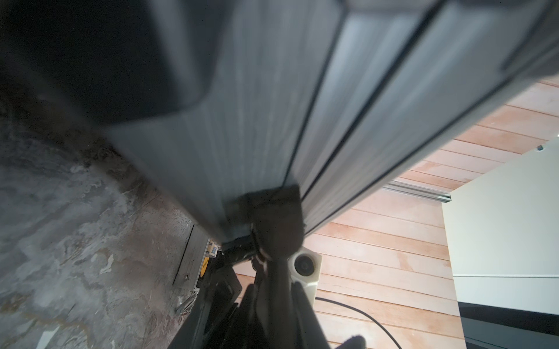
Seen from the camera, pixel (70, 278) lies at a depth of 123 millimeters.
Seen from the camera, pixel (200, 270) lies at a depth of 303 millimeters.
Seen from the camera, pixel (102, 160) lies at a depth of 131 millimeters.
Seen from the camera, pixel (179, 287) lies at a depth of 294 millimeters.
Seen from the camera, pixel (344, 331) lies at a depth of 657 millimeters.
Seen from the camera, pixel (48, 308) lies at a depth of 112 millimeters.
